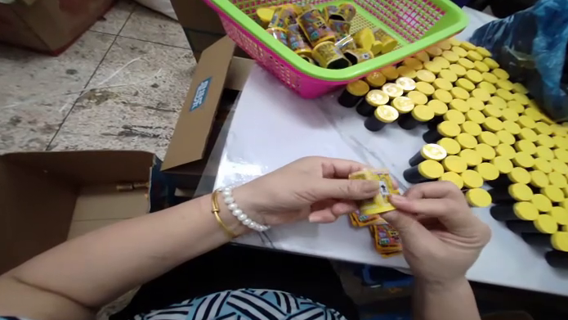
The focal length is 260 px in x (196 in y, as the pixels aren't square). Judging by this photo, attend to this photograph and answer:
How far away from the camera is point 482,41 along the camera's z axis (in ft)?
1.585

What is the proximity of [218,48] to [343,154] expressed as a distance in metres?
0.619

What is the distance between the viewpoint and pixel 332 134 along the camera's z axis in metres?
0.366

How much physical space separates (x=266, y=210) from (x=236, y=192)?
0.033 metres

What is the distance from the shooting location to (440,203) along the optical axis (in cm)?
19.9

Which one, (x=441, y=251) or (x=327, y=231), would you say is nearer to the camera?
(x=441, y=251)

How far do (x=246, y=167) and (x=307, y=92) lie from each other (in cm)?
15.7

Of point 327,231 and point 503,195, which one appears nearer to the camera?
point 327,231

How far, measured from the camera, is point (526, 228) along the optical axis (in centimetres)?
35.4

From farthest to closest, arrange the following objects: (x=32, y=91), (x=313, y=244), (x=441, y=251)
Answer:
1. (x=32, y=91)
2. (x=313, y=244)
3. (x=441, y=251)

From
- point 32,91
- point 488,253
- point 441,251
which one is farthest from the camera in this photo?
point 32,91

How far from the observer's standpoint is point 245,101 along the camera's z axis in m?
0.368

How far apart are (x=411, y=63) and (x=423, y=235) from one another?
0.351m

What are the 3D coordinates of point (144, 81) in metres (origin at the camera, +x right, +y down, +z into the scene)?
(-0.588, -0.436, 1.196)

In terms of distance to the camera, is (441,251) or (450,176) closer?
(441,251)

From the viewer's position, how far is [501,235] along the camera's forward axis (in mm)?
345

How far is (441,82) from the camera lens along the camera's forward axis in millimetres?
396

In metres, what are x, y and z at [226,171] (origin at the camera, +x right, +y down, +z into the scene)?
(-0.068, 0.019, 0.320)

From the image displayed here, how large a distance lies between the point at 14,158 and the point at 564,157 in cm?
116.6

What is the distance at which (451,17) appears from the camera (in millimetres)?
400

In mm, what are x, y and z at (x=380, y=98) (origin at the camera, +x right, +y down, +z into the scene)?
(133, -111, 357)

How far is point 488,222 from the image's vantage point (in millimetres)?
351

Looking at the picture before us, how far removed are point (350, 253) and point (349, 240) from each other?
0.019m
